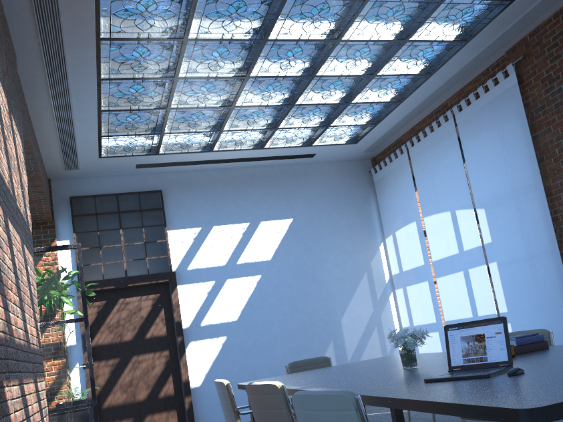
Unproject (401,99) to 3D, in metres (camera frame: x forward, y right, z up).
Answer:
(7.88, 1.59, 1.47)

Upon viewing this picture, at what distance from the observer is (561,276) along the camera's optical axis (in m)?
6.20

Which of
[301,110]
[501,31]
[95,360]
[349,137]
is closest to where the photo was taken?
[501,31]

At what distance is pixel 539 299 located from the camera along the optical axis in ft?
21.5

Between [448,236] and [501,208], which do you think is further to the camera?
[448,236]

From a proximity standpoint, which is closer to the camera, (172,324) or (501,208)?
(501,208)

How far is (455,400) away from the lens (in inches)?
91.7

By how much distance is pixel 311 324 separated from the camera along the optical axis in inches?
364

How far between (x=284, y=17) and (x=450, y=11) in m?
1.66

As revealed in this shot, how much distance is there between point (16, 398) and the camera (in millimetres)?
3120

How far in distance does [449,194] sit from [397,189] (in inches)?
55.9

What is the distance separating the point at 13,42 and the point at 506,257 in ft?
18.6

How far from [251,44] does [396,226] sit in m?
4.65

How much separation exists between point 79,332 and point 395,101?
4857mm

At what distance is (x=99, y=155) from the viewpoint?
319 inches

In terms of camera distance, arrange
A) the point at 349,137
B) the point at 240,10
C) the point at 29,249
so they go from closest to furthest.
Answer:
the point at 29,249 < the point at 240,10 < the point at 349,137

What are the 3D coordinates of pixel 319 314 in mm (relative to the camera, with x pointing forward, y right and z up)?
(9338, 605, -1640)

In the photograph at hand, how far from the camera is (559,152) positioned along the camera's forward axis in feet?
20.4

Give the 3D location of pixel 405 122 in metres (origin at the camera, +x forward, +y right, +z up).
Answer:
(8.73, 1.82, 1.30)

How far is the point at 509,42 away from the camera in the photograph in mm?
6668

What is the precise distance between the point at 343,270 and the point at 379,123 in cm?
250

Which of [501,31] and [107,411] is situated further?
[107,411]

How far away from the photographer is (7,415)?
2776mm
